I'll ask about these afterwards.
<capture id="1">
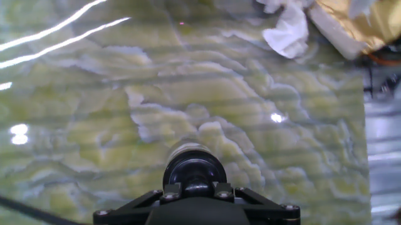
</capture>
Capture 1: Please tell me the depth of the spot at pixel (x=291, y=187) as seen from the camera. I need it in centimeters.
40.6 cm
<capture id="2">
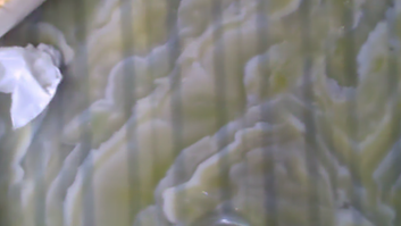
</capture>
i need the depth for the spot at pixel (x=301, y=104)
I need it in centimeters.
45.7 cm
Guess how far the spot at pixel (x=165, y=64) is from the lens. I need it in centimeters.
45.7 cm
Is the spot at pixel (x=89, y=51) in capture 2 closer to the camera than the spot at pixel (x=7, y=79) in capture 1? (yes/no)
no
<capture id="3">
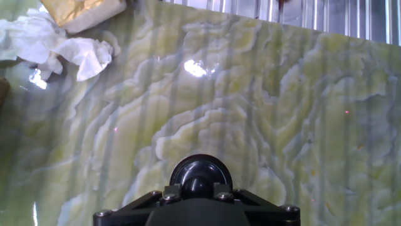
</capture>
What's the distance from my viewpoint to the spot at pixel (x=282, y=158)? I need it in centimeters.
42.9 cm
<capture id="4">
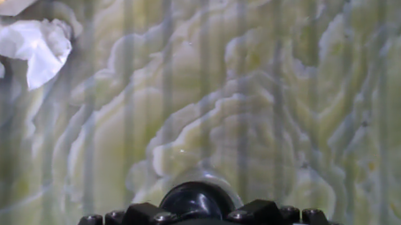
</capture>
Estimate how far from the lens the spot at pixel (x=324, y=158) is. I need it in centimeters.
43.6 cm
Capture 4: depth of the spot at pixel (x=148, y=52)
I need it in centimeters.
41.5 cm
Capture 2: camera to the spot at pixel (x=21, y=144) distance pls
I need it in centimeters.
45.2 cm
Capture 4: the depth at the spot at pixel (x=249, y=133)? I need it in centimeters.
42.7 cm
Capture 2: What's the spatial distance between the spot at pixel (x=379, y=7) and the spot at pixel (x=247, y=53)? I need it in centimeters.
12.8 cm
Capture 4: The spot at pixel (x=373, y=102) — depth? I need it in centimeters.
44.0 cm
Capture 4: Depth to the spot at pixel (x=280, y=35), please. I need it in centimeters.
42.8 cm
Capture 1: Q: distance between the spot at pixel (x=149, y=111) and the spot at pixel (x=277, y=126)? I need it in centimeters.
18.1 cm
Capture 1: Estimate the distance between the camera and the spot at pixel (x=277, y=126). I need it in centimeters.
40.2 cm
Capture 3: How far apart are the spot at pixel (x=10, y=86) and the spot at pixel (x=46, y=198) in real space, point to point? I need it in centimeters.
16.2 cm
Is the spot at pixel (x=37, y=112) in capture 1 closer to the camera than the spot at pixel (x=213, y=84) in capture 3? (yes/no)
yes
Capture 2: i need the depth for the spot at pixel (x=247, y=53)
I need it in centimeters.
45.8 cm
